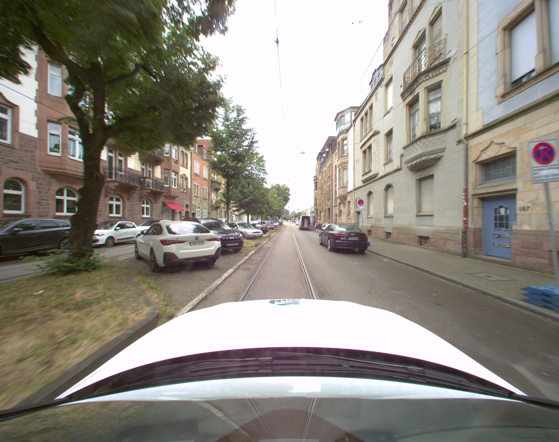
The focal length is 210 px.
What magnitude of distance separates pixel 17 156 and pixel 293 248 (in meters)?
16.1

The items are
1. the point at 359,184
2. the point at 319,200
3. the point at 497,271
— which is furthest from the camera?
the point at 319,200

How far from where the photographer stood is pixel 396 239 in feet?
43.8

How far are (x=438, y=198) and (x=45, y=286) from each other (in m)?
13.3

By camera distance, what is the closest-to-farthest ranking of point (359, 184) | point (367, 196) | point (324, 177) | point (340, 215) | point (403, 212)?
point (403, 212) → point (367, 196) → point (359, 184) → point (340, 215) → point (324, 177)

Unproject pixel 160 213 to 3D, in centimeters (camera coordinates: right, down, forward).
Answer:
(-1446, -72, 2451)

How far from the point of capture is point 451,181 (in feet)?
29.2

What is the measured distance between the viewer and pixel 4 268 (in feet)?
22.3

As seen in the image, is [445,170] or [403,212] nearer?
[445,170]

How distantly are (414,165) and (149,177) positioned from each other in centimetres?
2613

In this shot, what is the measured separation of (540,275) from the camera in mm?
5429

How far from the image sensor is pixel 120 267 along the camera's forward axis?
19.3 feet

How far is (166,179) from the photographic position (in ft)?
92.2

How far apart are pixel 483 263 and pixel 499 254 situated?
778mm

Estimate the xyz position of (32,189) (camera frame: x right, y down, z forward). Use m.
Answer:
(-14.77, -1.74, 12.28)

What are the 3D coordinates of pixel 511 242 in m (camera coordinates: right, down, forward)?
(7.02, 0.69, 6.43)

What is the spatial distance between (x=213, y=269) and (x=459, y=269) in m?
7.52

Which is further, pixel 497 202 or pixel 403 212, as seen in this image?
pixel 403 212

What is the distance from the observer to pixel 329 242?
35.5 feet

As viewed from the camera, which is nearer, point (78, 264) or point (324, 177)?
point (78, 264)

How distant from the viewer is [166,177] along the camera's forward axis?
28.1 meters

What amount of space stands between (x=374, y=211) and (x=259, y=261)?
12.4 meters

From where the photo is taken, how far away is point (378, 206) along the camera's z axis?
1618 cm
